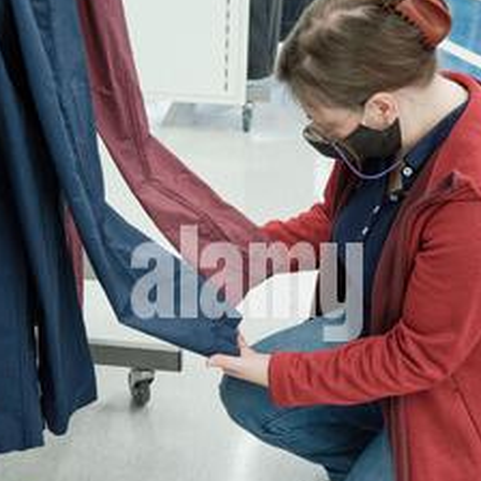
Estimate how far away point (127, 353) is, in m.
1.85
